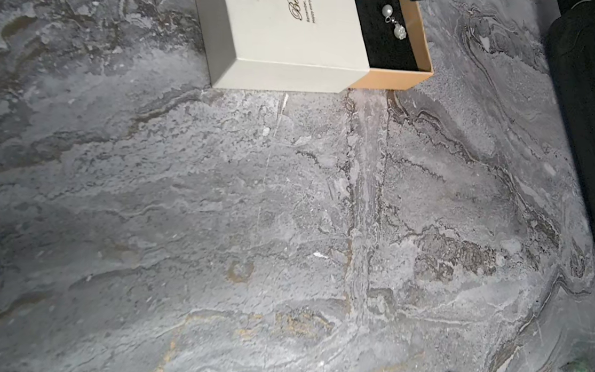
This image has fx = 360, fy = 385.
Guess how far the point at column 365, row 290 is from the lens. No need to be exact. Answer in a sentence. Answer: The point at column 365, row 290 sits about 24 centimetres away.
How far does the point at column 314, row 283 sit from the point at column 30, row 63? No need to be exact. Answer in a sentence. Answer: I get 17 centimetres.
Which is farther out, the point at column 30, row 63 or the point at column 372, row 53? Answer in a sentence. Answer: I'd go with the point at column 372, row 53.
